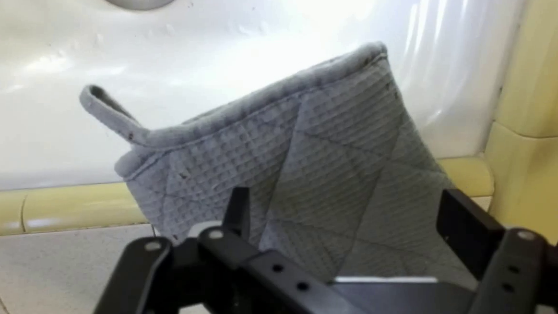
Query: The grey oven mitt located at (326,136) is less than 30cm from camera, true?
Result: Yes
